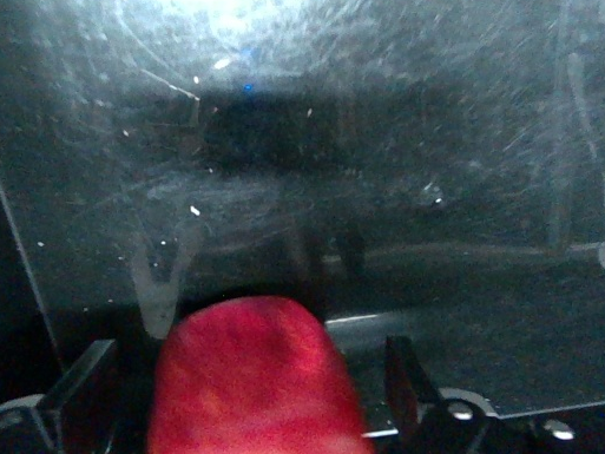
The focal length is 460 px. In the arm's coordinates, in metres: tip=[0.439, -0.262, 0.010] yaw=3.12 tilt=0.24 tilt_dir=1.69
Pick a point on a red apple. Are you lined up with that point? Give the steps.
Red apple: pixel (254, 377)
Spot straight below the gripper: (255, 319)
Gap right in the picture ≈ 0.001 m
Gap up in the picture ≈ 0.015 m (as if seen from straight overhead; perspective puts the point's pixel below the landing spot)
Picture right, in the arm's axes = (cos(yaw), sin(yaw)) = (cos(3.12), sin(3.12)) = (-1.000, 0.022)
Picture up, in the arm's axes = (-sin(yaw), cos(yaw)) = (-0.022, -1.000)
Move = gap right × picture right + gap up × picture up = 0.001 × (-1.000, 0.022) + 0.015 × (-0.022, -1.000) = (-0.001, -0.015) m
New position = tip + move = (0.439, -0.262) + (-0.001, -0.015) = (0.438, -0.277) m
Distance to move = √((-0.001)² + (-0.015)²) = 0.015 m
Lined up (within 0.02 m)? 0.015 < 0.02, so yes
